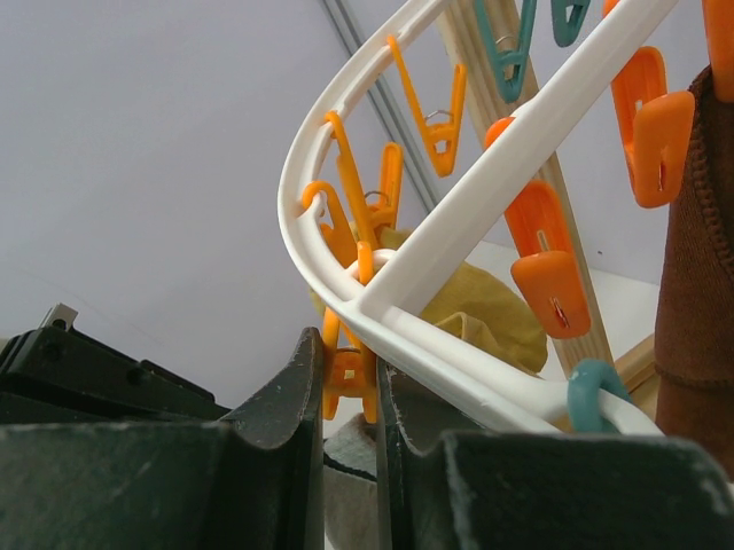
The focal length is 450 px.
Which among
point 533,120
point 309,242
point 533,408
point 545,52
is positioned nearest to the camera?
point 533,408

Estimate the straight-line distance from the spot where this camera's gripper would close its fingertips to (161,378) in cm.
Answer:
9.6

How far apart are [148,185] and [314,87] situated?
0.966 feet

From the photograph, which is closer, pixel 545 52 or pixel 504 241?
pixel 545 52

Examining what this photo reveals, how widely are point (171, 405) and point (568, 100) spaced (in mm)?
177

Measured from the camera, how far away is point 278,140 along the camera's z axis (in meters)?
0.715

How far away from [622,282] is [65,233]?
761 mm

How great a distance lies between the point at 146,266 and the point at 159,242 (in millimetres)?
40

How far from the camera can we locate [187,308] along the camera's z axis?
27.97 inches

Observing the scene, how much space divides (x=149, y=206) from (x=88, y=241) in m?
0.092

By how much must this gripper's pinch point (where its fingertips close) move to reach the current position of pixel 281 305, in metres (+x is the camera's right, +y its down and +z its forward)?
(-0.148, 0.021, 0.639)

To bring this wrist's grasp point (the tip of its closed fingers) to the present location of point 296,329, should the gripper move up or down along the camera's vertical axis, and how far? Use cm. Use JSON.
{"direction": "down", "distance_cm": 6.5}

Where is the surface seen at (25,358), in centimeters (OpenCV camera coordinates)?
(-12.5, 2.8, 16.4)

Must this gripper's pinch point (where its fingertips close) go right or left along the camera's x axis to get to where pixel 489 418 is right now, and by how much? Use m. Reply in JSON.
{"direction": "right", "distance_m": 0.024}

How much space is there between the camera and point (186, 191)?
0.668m

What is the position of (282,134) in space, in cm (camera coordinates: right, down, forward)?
(-13.6, -23.0, 71.6)

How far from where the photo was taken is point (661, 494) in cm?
3.4

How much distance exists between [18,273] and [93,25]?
1.088 ft

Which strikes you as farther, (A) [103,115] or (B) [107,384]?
(A) [103,115]

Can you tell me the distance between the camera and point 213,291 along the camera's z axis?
0.725 meters

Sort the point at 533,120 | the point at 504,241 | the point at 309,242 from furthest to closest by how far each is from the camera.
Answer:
1. the point at 504,241
2. the point at 309,242
3. the point at 533,120

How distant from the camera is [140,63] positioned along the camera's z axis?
23.63 inches

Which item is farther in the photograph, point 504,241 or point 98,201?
point 504,241

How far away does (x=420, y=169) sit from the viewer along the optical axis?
823 millimetres

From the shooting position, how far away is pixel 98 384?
0.567ft

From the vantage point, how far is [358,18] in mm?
671

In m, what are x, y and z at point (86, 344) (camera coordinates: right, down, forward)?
(-0.112, 0.025, 0.180)
